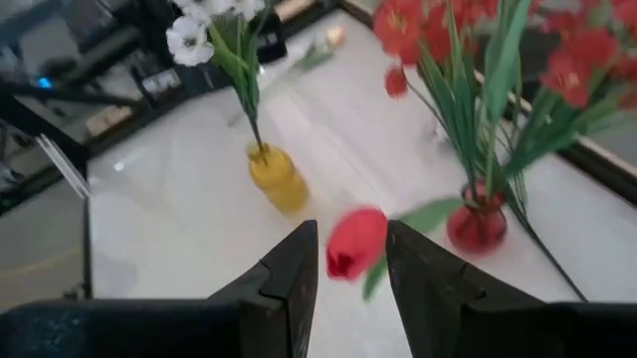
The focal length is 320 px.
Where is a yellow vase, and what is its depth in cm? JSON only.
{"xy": [277, 178], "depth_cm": 45.1}
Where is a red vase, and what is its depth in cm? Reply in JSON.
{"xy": [476, 224], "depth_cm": 37.0}
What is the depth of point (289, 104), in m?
0.663
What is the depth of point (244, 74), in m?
0.335
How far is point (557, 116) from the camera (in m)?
0.252
